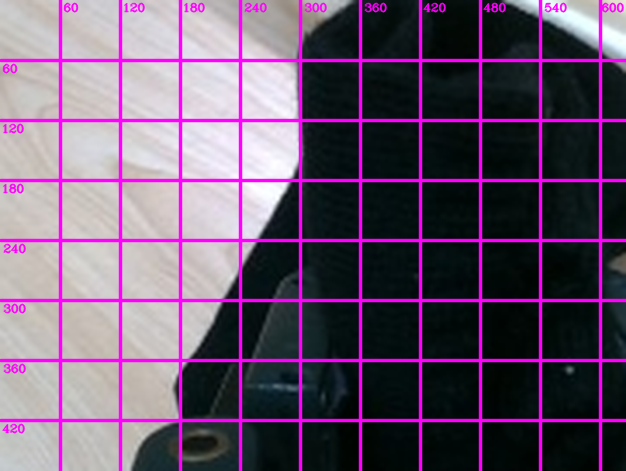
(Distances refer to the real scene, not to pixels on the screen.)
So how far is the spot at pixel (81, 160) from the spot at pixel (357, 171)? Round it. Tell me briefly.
The distance is about 23 cm.

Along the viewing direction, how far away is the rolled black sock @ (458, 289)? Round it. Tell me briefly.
The camera is 7 cm from the rolled black sock @ (458, 289).

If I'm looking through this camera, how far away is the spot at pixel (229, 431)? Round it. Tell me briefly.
That's 7 cm.

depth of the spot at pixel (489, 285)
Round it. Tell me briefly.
7 cm from the camera.

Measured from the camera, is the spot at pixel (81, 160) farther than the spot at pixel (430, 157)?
Yes

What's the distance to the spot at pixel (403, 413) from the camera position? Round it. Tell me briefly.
About 8 cm from the camera.

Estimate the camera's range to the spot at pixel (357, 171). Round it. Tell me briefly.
The spot at pixel (357, 171) sits about 7 cm away.

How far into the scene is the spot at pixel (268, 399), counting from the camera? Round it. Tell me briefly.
It's about 7 cm away.

